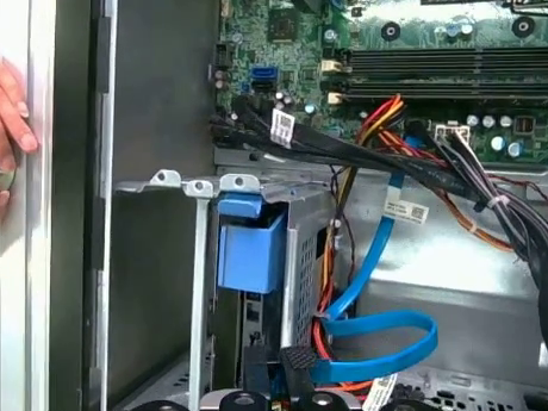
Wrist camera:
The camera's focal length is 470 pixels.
Let me know the depth of the point at (95, 17). [millimeters] Leave out the unit.
Answer: 190
Between the point at (498, 393) and the point at (284, 390), how far is it, in millimeters? Leave out the unit.
Answer: 231
So how far is the point at (298, 260) from the point at (95, 17), in millimeters? Leave out the unit.
Answer: 134
Which is closest to the camera between the point at (73, 49) and the point at (284, 390)?
Answer: point at (284, 390)
How far does the camera sit from the point at (298, 260), in millimeters? Leave out the unit.
Answer: 206
Report the point-to-point distance between the point at (218, 375) and the point at (25, 205). [millimeters] Leave out the unit.
Answer: 312
I'd like to know which is nearer the camera: the point at (25, 205) or the point at (498, 393).
Answer: point at (498, 393)
